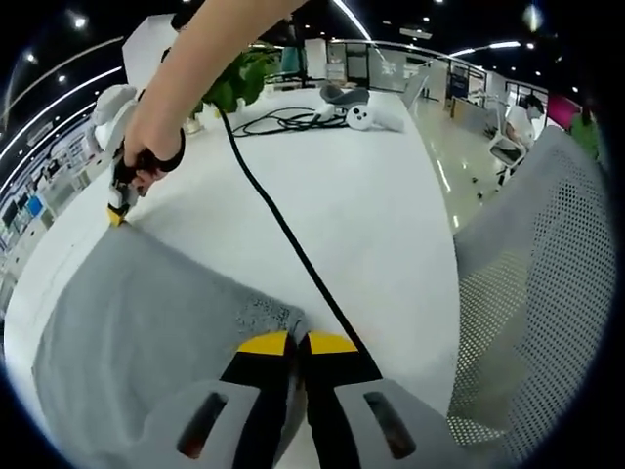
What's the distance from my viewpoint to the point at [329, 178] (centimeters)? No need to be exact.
27 centimeters.
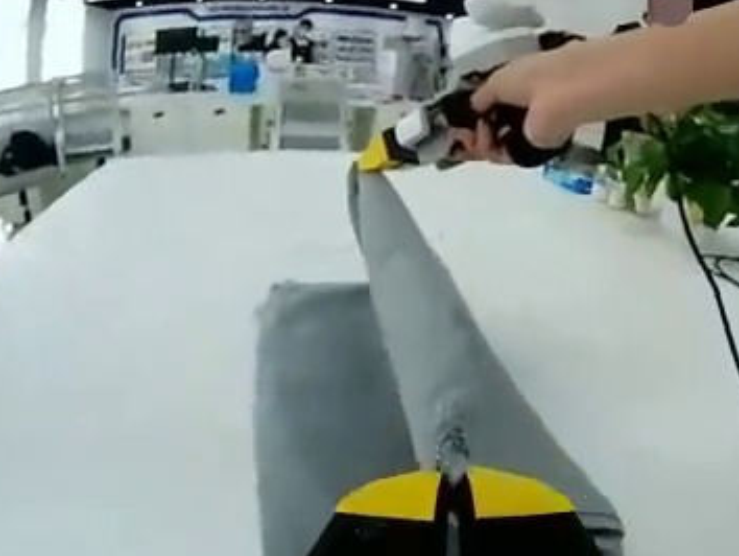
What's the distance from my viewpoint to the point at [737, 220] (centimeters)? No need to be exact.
65 centimeters.
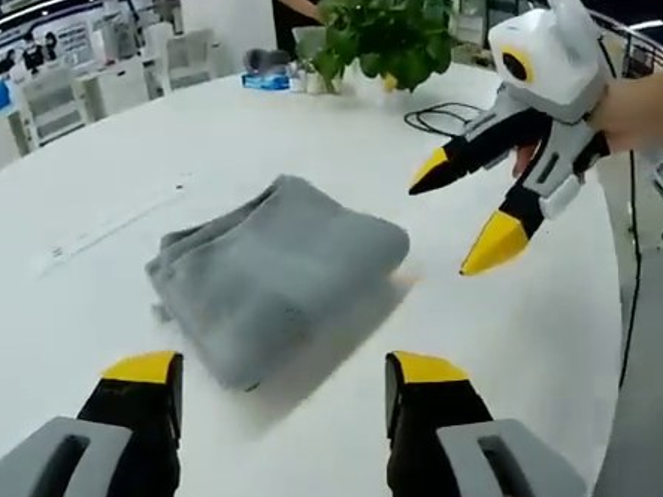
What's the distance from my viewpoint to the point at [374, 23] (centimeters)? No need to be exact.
54 centimeters.
